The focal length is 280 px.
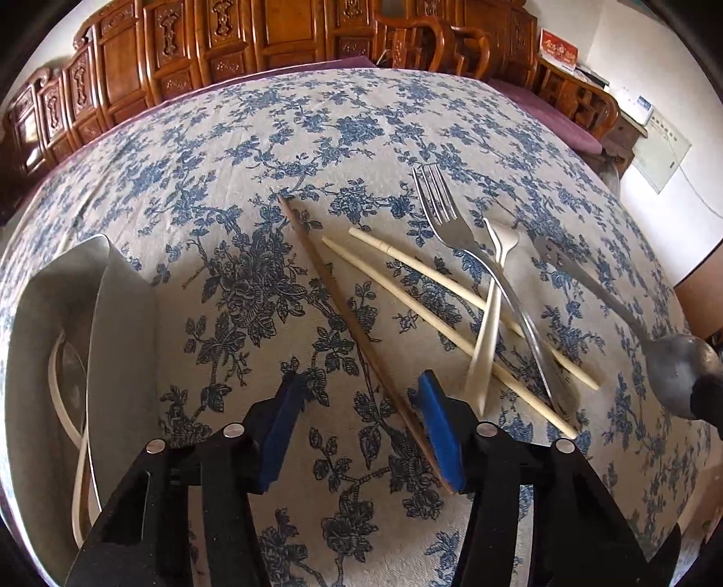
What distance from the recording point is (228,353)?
132 millimetres

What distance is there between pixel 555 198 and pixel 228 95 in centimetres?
48.0

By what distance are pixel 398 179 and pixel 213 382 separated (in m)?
0.19

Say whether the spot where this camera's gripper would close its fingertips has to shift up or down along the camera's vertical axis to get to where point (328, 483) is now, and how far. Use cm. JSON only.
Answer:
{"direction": "down", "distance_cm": 4.5}

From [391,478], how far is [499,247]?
0.464 feet

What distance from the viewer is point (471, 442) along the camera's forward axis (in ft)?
0.24

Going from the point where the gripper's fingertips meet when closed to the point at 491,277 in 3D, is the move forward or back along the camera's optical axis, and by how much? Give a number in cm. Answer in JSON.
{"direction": "forward", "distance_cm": 2.0}

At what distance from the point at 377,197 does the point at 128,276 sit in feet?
0.56

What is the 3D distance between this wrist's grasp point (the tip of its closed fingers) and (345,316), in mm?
34

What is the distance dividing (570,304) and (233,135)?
13.81 inches

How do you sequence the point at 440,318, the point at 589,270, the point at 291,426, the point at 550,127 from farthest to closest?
the point at 550,127, the point at 589,270, the point at 440,318, the point at 291,426

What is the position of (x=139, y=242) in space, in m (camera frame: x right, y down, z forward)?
(-0.176, -0.051, 0.165)

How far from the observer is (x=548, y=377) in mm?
128

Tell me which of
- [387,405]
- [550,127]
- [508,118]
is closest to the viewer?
[387,405]

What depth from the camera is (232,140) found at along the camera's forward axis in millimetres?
231

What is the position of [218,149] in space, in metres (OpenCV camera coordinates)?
(-0.146, -0.161, 0.223)

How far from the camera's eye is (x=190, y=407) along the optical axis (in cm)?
11.7

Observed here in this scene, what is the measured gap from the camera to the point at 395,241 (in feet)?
0.56

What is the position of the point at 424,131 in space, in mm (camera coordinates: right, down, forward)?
(68, -188, 248)

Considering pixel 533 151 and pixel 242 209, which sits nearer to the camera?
pixel 242 209

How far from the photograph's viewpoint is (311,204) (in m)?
0.18

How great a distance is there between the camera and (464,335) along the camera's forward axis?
14.3cm

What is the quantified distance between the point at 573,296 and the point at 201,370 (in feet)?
0.81

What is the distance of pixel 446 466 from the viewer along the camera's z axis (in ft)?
0.25

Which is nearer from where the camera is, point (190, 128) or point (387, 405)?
point (387, 405)

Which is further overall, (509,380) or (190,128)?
(190,128)

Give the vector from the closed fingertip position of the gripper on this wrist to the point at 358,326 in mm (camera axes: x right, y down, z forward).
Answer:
(-1, -25, 12)
